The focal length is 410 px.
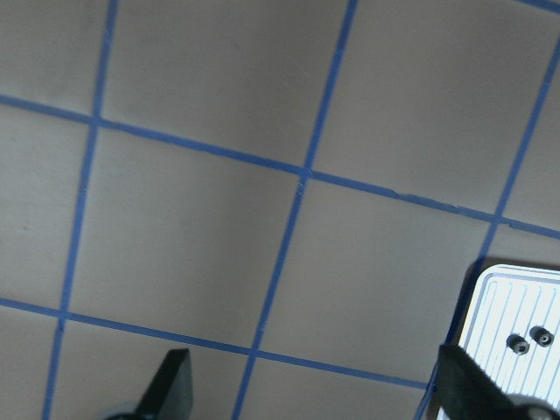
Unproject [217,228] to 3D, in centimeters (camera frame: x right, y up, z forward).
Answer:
(-7.6, -2.2, 47.8)

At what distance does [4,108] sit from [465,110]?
1.658 ft

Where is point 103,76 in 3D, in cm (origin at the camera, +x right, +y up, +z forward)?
(-18.9, 14.2, 43.2)

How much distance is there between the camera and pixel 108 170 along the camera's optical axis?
1.495ft

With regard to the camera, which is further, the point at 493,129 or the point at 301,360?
the point at 301,360

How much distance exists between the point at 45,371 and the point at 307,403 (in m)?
0.339

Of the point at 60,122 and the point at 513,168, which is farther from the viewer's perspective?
the point at 513,168

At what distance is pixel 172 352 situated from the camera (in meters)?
0.142

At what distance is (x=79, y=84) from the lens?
43.3 centimetres

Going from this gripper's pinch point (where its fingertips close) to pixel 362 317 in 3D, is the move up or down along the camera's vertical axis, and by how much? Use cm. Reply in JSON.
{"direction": "down", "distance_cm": 7.8}

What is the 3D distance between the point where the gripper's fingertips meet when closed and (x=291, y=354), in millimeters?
384

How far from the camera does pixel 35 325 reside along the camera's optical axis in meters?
0.498

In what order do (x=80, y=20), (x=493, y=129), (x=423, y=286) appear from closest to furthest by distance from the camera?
(x=80, y=20)
(x=493, y=129)
(x=423, y=286)

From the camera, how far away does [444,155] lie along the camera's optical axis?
468 mm

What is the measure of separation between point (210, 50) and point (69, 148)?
18.9 centimetres

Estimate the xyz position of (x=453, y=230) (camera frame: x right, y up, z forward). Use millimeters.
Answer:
(207, -25, 491)

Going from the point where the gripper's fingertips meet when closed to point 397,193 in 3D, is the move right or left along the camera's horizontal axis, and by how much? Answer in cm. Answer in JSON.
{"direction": "right", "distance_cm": 12.4}

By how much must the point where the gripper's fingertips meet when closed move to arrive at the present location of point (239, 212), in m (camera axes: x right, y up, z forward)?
(-0.061, 0.055, 0.314)

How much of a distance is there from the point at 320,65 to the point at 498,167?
0.239 m

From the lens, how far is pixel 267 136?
45.4cm

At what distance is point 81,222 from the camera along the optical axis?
0.469 metres

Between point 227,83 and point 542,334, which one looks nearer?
point 227,83

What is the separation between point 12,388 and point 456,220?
1.956 ft

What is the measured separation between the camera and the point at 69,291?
0.489m

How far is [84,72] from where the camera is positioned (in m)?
0.430

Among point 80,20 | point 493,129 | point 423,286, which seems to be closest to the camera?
point 80,20

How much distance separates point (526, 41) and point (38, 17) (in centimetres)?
51.7
